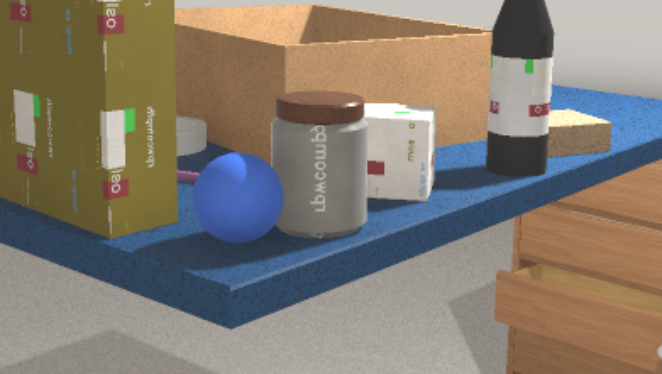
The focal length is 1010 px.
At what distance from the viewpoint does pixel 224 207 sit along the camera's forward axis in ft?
2.395

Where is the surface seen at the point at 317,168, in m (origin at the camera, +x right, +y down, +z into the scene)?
(-0.010, -0.014, 0.758)

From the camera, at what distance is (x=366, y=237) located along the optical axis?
78.0cm

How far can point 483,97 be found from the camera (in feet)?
3.663

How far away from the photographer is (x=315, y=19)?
1424 mm

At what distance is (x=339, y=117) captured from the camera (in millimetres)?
754

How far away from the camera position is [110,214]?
2.519ft

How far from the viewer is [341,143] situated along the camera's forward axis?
75.6cm

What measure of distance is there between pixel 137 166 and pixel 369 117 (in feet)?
0.677

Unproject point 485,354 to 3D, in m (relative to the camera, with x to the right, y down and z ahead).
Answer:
(0.412, 0.448, 2.710)

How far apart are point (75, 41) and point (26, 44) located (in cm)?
7.0

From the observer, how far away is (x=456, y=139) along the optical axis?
1107mm

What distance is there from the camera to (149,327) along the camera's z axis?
2.893m

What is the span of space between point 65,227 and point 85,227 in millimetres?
18

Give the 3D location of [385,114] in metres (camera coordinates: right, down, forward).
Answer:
(0.048, -0.064, 0.884)
